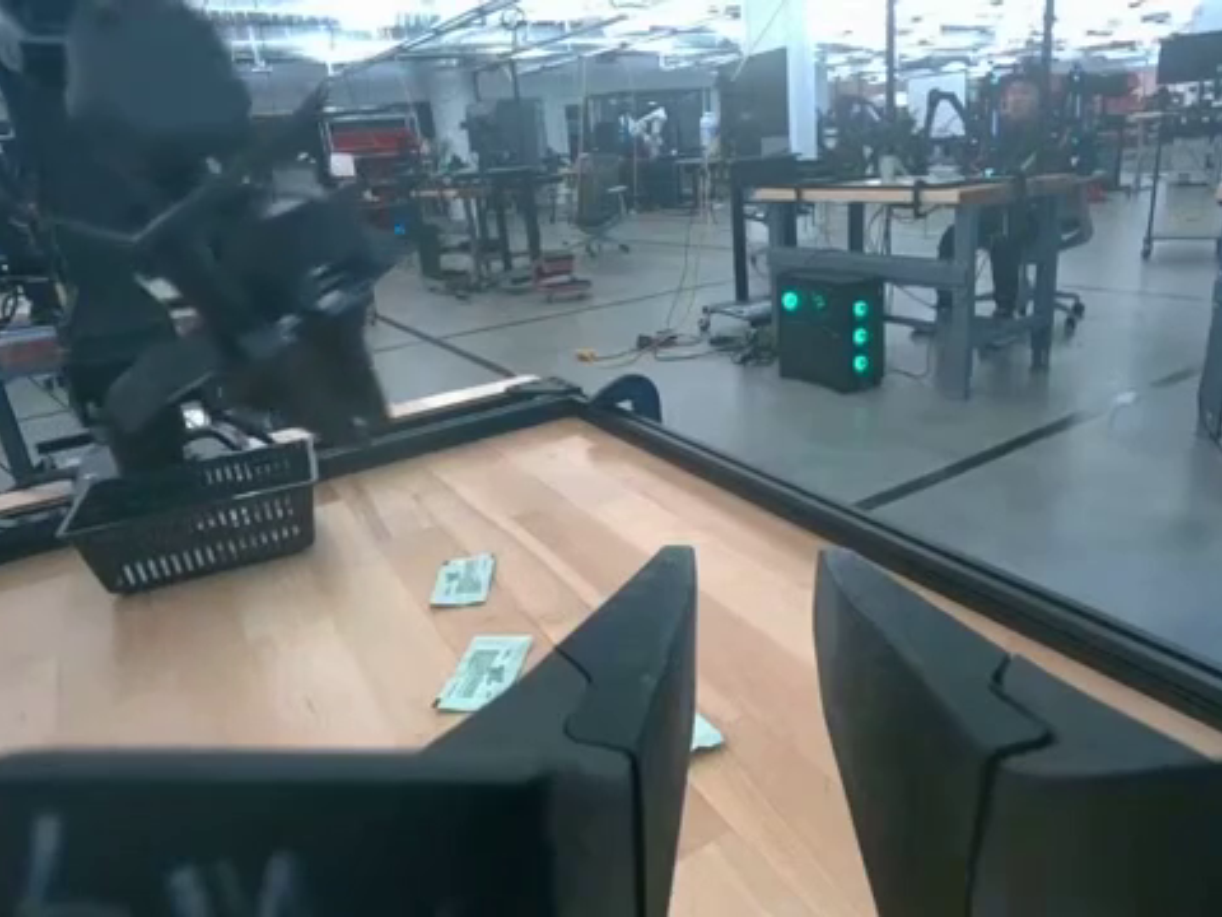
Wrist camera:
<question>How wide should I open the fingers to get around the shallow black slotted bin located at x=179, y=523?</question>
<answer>~8.0 centimeters</answer>
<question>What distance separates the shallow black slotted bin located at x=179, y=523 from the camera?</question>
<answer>~54.1 centimeters</answer>
